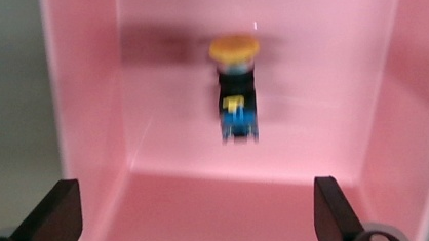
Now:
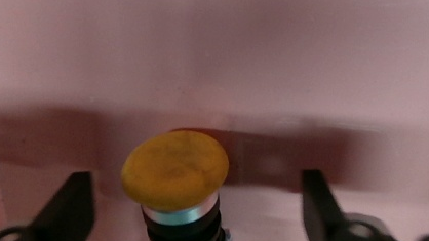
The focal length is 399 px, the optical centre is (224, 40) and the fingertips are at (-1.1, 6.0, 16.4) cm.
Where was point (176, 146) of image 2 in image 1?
[232, 38]
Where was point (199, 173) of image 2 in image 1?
[246, 47]
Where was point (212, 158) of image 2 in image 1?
[251, 42]
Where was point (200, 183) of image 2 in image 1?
[247, 51]
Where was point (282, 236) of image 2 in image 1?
[282, 94]
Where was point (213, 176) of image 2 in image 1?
[252, 52]
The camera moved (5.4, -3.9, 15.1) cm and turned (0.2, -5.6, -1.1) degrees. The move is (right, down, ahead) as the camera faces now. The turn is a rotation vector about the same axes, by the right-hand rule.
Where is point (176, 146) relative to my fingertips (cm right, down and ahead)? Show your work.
In image 1: (232, 38)
Lens distortion: small
Without the rotation = (232, 38) rotated by (-0.2, 5.6, 1.1) degrees = (271, 40)
Parallax in y = 40 - 146 = -106 px
Pixels from centre = 40 - 40 = 0 px
Depth = (focal length × move down - pixels from centre × move ahead) / parallax = (399 × (-3.9) - 0 × 15.1) / (-106) = (-1556.1 - 0) / (-106) = -1556.1 / (-106) = 14.7 cm
Right of the camera = (x - centre x) × depth / focal length = (176 - 224) × 14.7 / 399 = -1.8 cm
Down from the camera = (y - centre y) × depth / focal length = (146 - 40) × 14.7 / 399 = 3.9 cm
From the fingertips = (right, down, depth) - fingertips = (-1.8, 3.9, 14.7) - (-1.1, 6.0, 16.4) = (-0.7, -2.1, -1.7) cm
Between the fingers? no
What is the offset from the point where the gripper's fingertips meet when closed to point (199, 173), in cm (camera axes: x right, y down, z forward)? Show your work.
In image 1: (246, 47)
Lens distortion: small
Without the rotation = (246, 47) rotated by (-0.2, 5.6, 1.1) degrees = (285, 49)
Parallax in y = 49 - 173 = -124 px
Pixels from centre = 49 - 40 = 9 px
Depth = (focal length × move down - pixels from centre × move ahead) / parallax = (399 × (-3.9) - 9 × 15.1) / (-124) = (-1556.1 - 135.9) / (-124) = -1692 / (-124) = 13.6 cm
Right of the camera = (x - centre x) × depth / focal length = (199 - 224) × 13.6 / 399 = -0.9 cm
Down from the camera = (y - centre y) × depth / focal length = (173 - 40) × 13.6 / 399 = 4.5 cm
From the fingertips = (right, down, depth) - fingertips = (-0.9, 4.5, 13.6) - (-1.1, 6.0, 16.4) = (0.2, -1.5, -2.8) cm
Between the fingers? maybe
